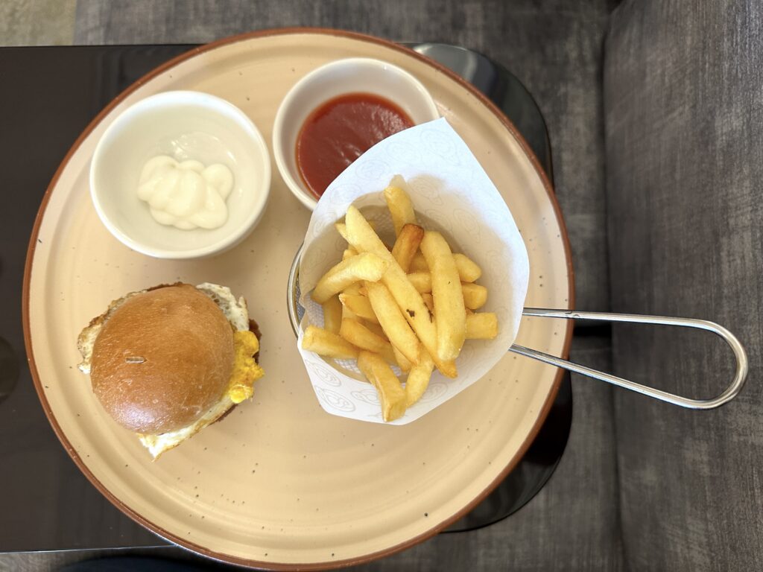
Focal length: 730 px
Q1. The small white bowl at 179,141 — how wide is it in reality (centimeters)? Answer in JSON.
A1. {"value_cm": 8.9}

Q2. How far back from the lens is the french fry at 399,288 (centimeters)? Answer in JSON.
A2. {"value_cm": 32.4}

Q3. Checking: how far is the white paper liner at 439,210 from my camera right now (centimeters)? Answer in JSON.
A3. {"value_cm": 35.9}

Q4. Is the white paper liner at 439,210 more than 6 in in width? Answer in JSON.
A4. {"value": false}

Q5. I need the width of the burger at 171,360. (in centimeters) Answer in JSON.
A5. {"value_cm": 8.4}

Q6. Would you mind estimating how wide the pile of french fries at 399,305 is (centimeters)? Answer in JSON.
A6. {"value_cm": 8.1}

